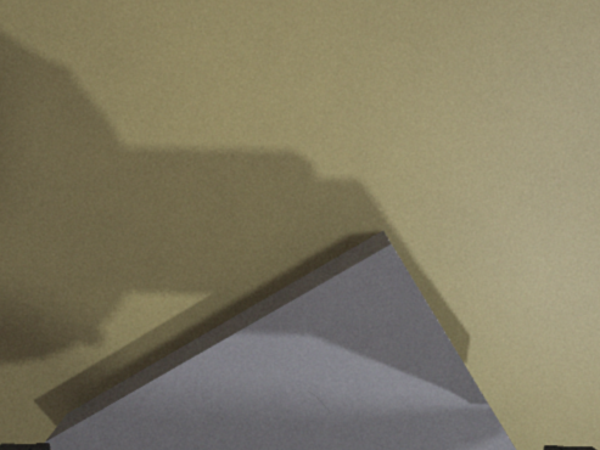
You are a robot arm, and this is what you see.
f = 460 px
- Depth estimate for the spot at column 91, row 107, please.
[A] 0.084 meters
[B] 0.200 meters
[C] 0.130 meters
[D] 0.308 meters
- [A] 0.084 meters
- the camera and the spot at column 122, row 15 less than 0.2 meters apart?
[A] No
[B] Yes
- [B] Yes
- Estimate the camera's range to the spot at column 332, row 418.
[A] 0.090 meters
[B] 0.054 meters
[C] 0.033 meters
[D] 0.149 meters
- [A] 0.090 meters
